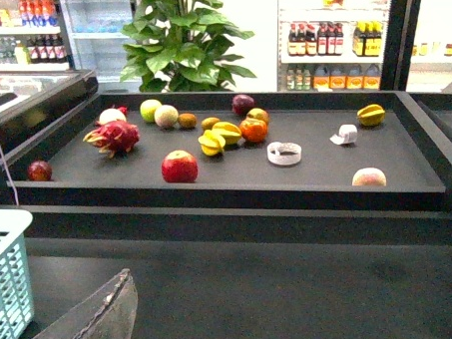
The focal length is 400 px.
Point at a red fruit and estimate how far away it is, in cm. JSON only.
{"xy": [116, 136], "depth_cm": 116.5}
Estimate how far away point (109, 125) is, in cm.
118.2
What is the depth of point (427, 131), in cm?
114.5
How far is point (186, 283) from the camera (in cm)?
73.0
